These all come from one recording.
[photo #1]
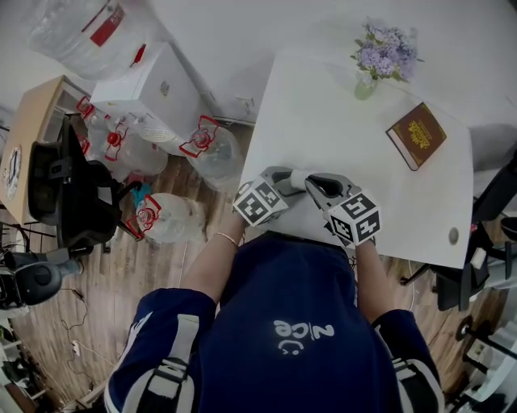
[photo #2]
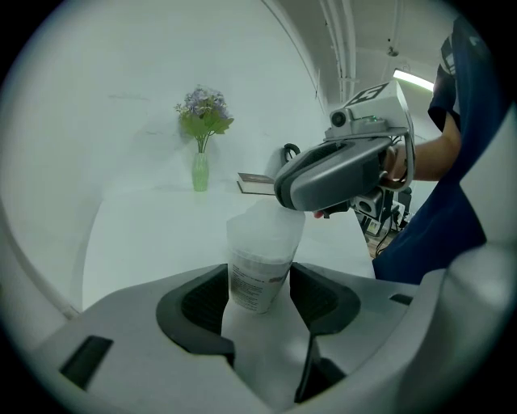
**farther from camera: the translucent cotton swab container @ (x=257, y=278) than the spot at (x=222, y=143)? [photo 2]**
No.

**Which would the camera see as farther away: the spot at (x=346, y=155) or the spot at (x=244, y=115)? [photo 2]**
The spot at (x=244, y=115).

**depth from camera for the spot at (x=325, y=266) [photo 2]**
0.153 m.

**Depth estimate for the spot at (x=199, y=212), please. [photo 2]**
0.263 m.

